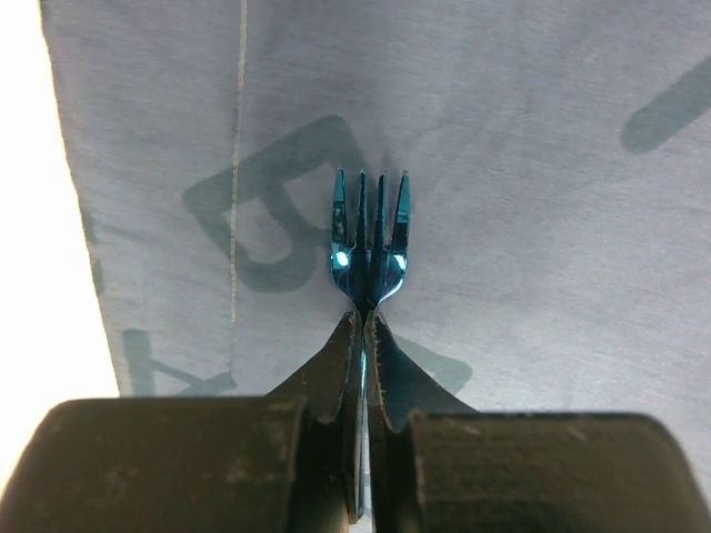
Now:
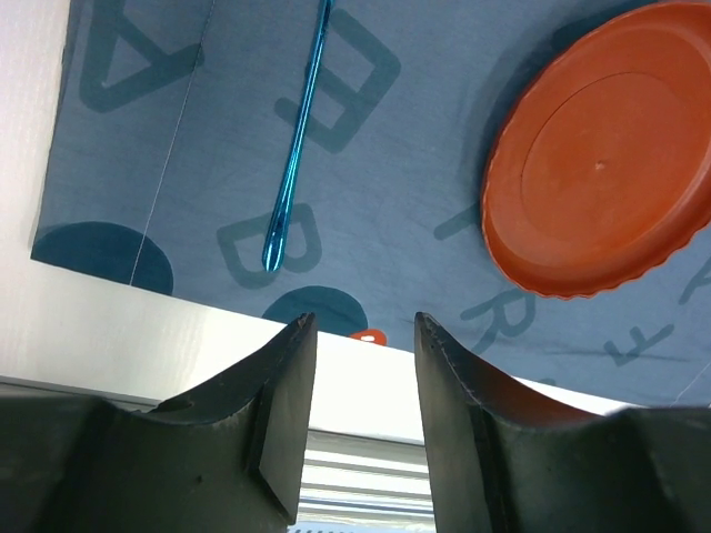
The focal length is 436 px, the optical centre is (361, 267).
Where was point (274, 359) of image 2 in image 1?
on the gripper
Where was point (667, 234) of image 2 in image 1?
out of view
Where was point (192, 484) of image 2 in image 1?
on the gripper
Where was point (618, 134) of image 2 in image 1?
out of view
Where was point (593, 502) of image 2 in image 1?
on the gripper
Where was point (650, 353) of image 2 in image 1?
out of view
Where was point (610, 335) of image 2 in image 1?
out of view
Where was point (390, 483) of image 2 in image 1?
out of view
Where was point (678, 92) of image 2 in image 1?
out of view
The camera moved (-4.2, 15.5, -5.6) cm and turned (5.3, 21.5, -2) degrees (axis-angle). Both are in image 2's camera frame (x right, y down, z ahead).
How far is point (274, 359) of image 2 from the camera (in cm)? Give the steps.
In image 1: it moves with the camera, so can't triangulate
Depth by eye ≈ 10.1 cm
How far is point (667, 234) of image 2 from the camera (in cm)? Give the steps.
In image 1: out of view, so can't triangulate
Depth by eye ≈ 29.4 cm
